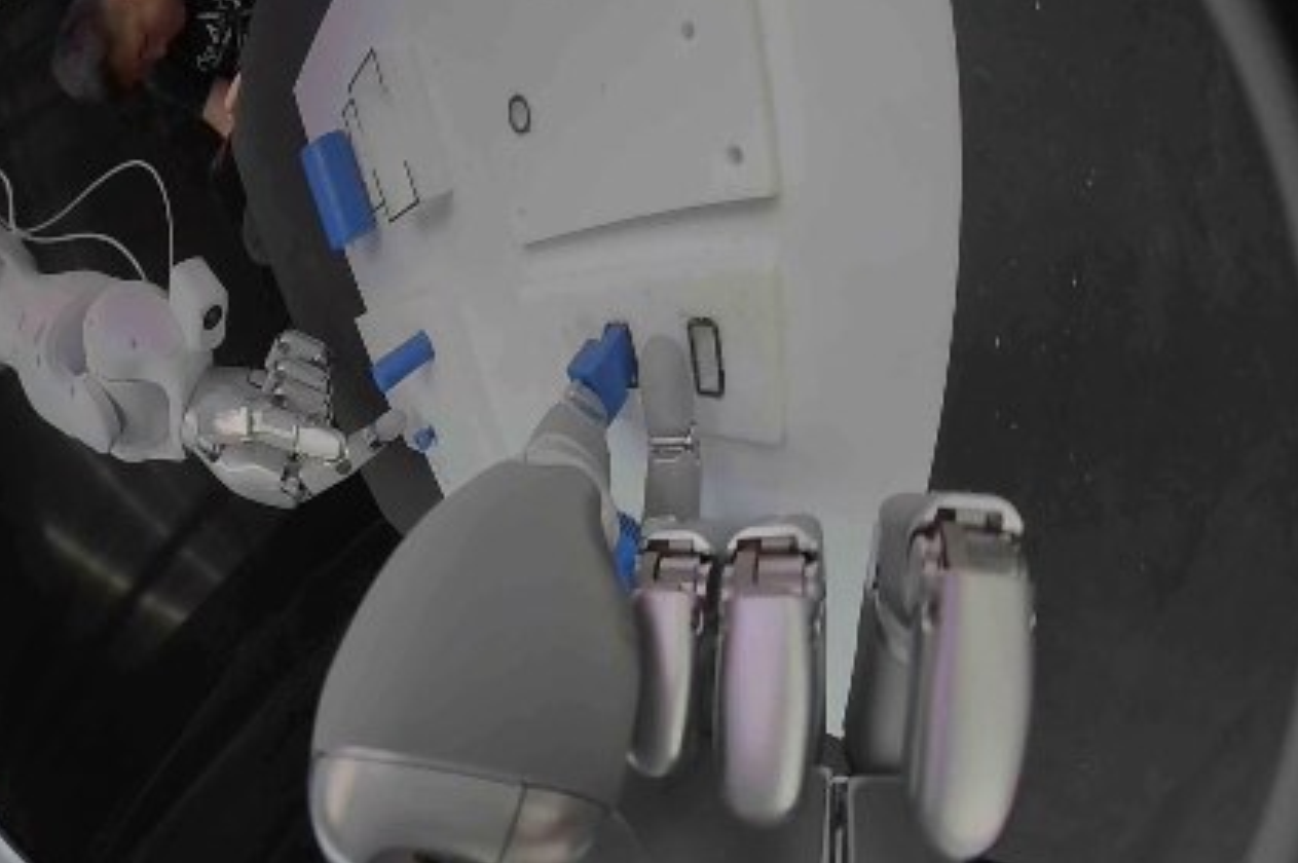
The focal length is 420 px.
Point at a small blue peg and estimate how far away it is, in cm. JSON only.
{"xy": [602, 365], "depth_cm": 14.3}
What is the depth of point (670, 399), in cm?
14.9
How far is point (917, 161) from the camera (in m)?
0.08
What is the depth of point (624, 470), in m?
0.21
